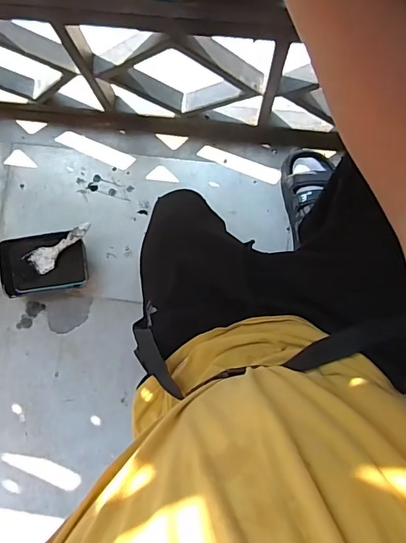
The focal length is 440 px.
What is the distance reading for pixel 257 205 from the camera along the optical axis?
90.8 centimetres

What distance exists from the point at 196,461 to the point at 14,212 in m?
0.799

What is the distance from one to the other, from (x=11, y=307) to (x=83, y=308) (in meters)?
0.151

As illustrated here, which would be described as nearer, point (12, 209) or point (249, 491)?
point (249, 491)

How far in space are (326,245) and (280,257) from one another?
6.2 centimetres

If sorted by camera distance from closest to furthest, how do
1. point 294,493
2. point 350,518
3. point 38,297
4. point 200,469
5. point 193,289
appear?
point 350,518, point 294,493, point 200,469, point 193,289, point 38,297

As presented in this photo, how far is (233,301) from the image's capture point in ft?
1.946

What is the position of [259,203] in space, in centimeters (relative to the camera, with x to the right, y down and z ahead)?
(11.6, -14.0, 90.8)

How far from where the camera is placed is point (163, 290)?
27.35 inches

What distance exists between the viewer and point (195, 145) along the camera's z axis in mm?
933

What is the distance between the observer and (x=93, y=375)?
91.4 centimetres

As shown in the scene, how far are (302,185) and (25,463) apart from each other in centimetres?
79.3

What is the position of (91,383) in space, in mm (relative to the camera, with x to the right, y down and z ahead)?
(-229, 231, 914)

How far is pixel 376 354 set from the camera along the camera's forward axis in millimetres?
462

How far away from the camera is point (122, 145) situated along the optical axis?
935 millimetres

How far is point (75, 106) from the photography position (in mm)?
893

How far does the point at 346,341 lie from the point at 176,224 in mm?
373

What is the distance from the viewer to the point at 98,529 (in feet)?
0.812

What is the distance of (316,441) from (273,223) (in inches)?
26.26

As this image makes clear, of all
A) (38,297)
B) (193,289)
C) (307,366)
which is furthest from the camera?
(38,297)

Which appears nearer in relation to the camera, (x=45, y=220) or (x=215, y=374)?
(x=215, y=374)

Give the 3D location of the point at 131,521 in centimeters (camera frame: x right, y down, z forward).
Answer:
(-3.9, 13.7, 24.4)

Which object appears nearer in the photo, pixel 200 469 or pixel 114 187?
pixel 200 469
